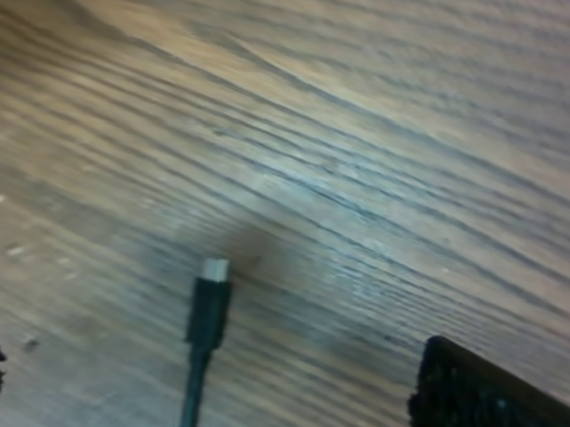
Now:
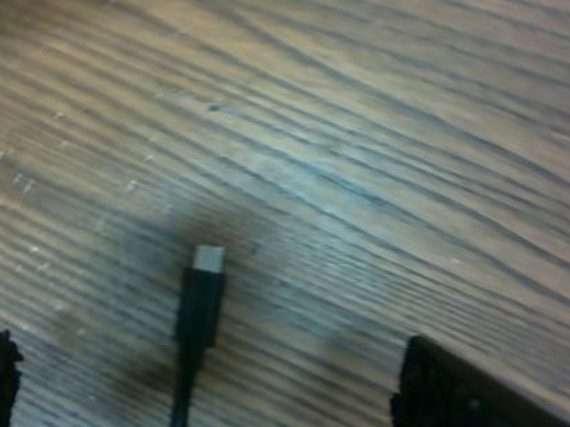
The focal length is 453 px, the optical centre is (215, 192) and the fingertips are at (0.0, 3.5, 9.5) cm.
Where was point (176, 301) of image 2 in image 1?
[186, 307]
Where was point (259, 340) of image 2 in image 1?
[261, 343]
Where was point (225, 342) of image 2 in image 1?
[231, 345]
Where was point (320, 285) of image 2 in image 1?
[317, 294]
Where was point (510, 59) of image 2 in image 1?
[499, 79]
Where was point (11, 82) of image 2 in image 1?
[42, 113]
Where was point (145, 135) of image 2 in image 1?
[157, 158]
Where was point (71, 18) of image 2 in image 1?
[91, 55]
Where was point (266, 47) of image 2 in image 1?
[266, 76]
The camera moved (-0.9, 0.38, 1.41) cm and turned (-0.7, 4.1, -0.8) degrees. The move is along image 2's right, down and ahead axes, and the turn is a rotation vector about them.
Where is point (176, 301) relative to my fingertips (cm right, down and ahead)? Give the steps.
Match in image 1: (186, 307)
Lens distortion: small
With the camera's turn undone = (186, 307) rotated by (0.7, -4.1, 0.8) degrees = (152, 301)
Shift in x = 152 - 176 = -24 px
Pixels from centre = 152 - 215 = -63 px
Depth = (focal length * move right - pixels from centre * move ahead) / shift = (453 * (-0.9) - (-63) * 1.41) / (-24) = (-407.7 - (-88.83)) / (-24) = -318.87 / (-24) = 13.3 cm
Right of the camera = (x - centre x) * depth / focal length = (176 - 215) * 13.3 / 453 = -1.1 cm
Down from the camera = (y - centre y) * depth / focal length = (301 - 192) * 13.3 / 453 = 3.2 cm
Offset = (right, down, depth) - fingertips = (-1.1, 3.2, 13.3) - (0.0, 3.5, 9.5) = (-1.1, -0.3, 3.8) cm
Is that point where the fingertips would close? no
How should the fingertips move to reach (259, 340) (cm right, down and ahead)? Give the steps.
Match in image 1: (261, 343)
Lens distortion: small
With the camera's turn undone = (261, 343) rotated by (0.7, -4.1, 0.8) degrees = (226, 337)
Shift in x = 226 - 259 = -33 px
Pixels from centre = 226 - 215 = 11 px
Depth = (focal length * move right - pixels from centre * move ahead) / shift = (453 * (-0.9) - 11 * 1.41) / (-33) = (-407.7 - 15.51) / (-33) = -423.21 / (-33) = 12.8 cm
Right of the camera = (x - centre x) * depth / focal length = (259 - 215) * 12.8 / 453 = 1.2 cm
Down from the camera = (y - centre y) * depth / focal length = (340 - 192) * 12.8 / 453 = 4.2 cm
Offset = (right, down, depth) - fingertips = (1.2, 4.2, 12.8) - (0.0, 3.5, 9.5) = (1.2, 0.7, 3.3) cm
Is that point where the fingertips would close? no
